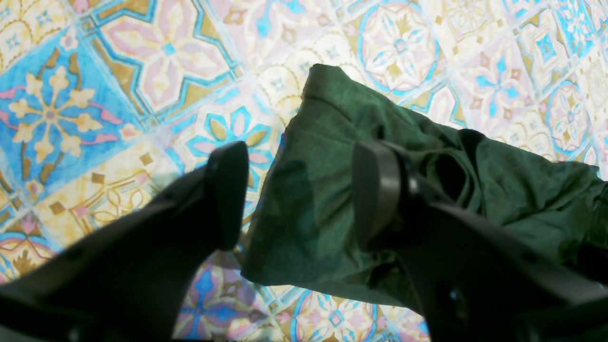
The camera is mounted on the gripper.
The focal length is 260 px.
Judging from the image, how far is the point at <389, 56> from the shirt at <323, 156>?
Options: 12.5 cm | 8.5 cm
12.5 cm
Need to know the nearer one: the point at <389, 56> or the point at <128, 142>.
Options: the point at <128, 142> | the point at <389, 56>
the point at <128, 142>
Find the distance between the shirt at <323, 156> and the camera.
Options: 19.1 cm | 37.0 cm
19.1 cm
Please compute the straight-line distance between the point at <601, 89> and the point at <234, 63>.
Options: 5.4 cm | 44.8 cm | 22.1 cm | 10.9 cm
44.8 cm
